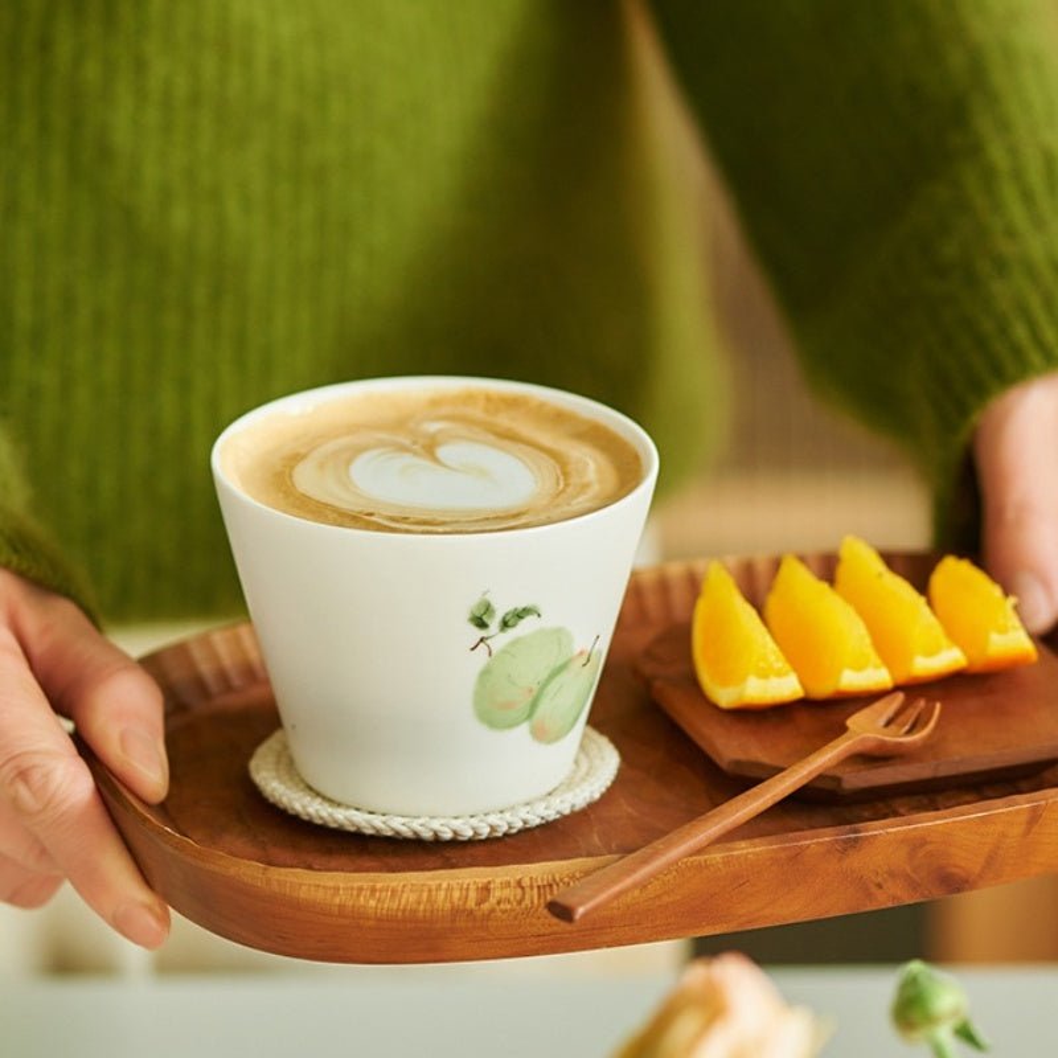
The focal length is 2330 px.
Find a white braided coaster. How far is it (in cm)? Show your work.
Position in the image: (435, 828)
Opposite edges: (266, 796), (605, 791)
Span in pixels = sqrt((605 - 266)**2 + (796 - 791)**2) = 339 px
Physical span ~ 7.5 cm
Depth = focal length * physical span / span in pixels = 2330 * 7.5 / 339 = 51.5 cm
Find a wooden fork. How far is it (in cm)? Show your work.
Position in the image: (733, 812)
Opposite edges: (553, 913), (934, 701)
Span in pixels = sqrt((934 - 553)**2 + (913 - 701)**2) = 436 px
Physical span ~ 9.3 cm
Depth = focal length * physical span / span in pixels = 2330 * 9.3 / 436 = 49.7 cm
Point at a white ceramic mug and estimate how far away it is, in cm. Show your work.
Position in the image: (434, 635)
Opposite edges: (263, 655), (616, 611)
Span in pixels = sqrt((616 - 263)**2 + (655 - 611)**2) = 356 px
Physical span ~ 7.7 cm
Depth = focal length * physical span / span in pixels = 2330 * 7.7 / 356 = 50.4 cm
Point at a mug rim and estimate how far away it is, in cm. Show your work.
Position in the image: (439, 382)
Opposite edges: (213, 446), (653, 446)
Span in pixels = 653 - 213 = 440 px
Physical span ~ 10.4 cm
Depth = focal length * physical span / span in pixels = 2330 * 10.4 / 440 = 55.1 cm
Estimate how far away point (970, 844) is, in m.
0.505
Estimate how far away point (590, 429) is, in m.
0.551
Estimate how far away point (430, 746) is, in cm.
50.9
